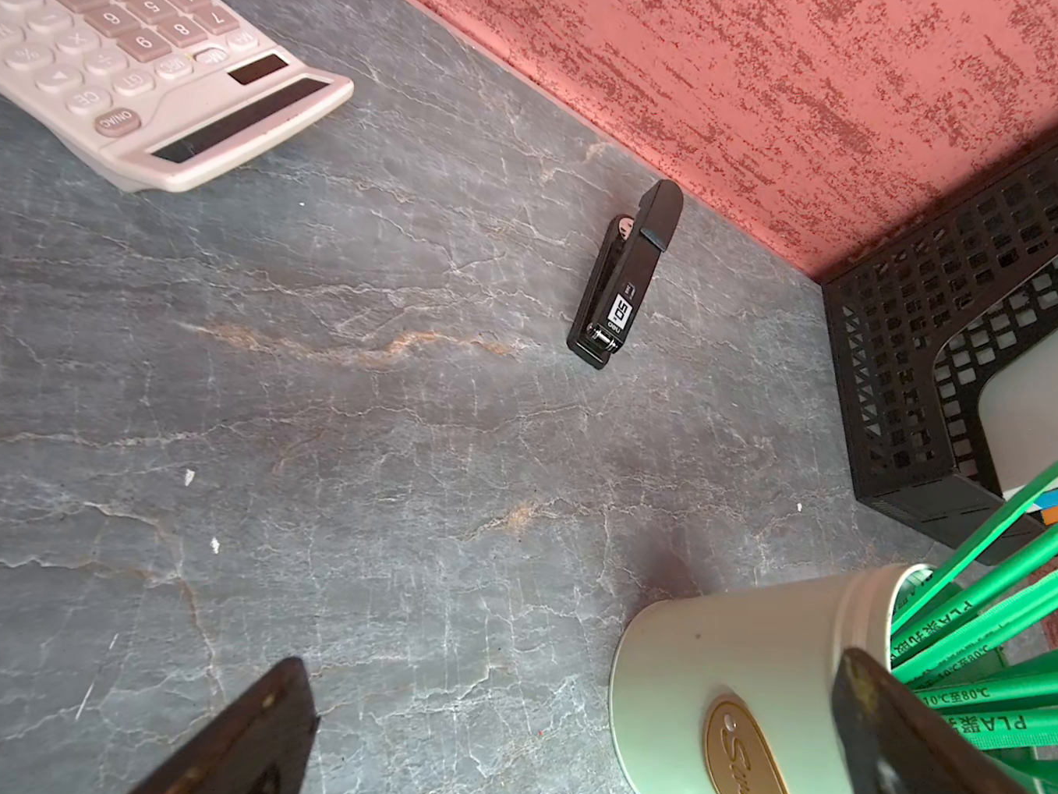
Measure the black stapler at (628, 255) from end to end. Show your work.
Real size ≈ 14.8 cm
Edge pixels: (582, 358), (663, 179)
Apparent size = sqrt((663 - 582)^2 + (358 - 179)^2) = 196 px
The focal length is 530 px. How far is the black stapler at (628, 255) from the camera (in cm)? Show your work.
Depth = focal length * real size / apparent size = 530 * 14.8 / 196 = 40.0 cm
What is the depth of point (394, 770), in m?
0.222
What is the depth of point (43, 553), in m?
0.187
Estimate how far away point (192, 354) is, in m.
0.236
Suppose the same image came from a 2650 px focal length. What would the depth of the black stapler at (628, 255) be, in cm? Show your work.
Depth = focal length * real size / apparent size = 2650 * 14.8 / 196 = 200.1 cm
